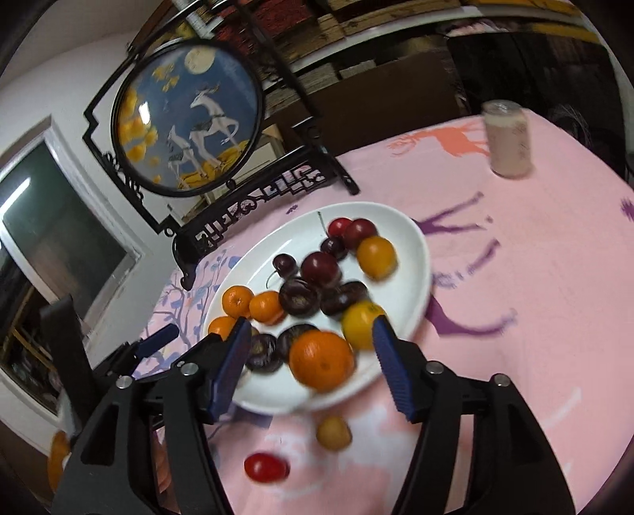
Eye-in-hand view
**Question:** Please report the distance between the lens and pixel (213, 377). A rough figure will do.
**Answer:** 0.07m

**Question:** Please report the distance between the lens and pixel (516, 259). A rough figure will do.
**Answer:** 0.16m

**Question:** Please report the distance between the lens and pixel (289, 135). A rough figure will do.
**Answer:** 1.07m

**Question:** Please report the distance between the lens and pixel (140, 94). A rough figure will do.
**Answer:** 0.28m

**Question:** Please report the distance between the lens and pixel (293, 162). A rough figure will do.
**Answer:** 0.41m

